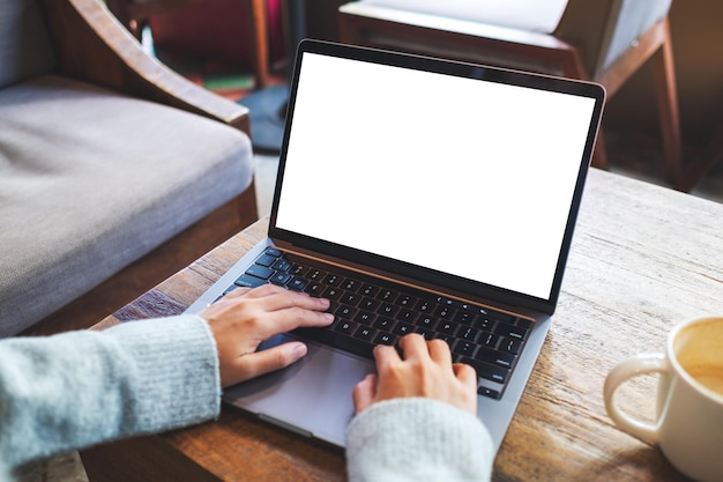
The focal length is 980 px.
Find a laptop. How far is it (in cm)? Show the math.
Pixel: (416, 224)
Endpoints: (288, 425), (513, 72)
Size in pixels = sqrt((513 - 288)^2 + (425 - 72)^2) = 419 px
Real size: about 39.4 cm
Distance = focal length * real size / size in pixels = 980 * 39.4 / 419 = 92.2 cm
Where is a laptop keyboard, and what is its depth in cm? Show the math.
Pixel: (397, 317)
Endpoints: (247, 271), (517, 354)
Size in pixels = sqrt((517 - 247)^2 + (354 - 271)^2) = 282 px
Real size: about 25.9 cm
Distance = focal length * real size / size in pixels = 980 * 25.9 / 282 = 90.0 cm
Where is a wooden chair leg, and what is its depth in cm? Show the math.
Pixel: (668, 108)
Endpoints: (664, 20), (677, 187)
Size in pixels = sqrt((677 - 664)^2 + (187 - 20)^2) = 168 px
Real size: about 33.0 cm
Distance = focal length * real size / size in pixels = 980 * 33.0 / 168 = 192.5 cm
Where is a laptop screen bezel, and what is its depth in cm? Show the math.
Pixel: (459, 72)
Endpoints: (285, 127), (579, 206)
Size in pixels = sqrt((579 - 285)^2 + (206 - 127)^2) = 304 px
Real size: about 28.6 cm
Distance = focal length * real size / size in pixels = 980 * 28.6 / 304 = 92.2 cm
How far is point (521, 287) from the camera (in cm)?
90.8
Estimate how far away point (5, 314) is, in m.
1.130
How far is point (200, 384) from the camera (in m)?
0.817
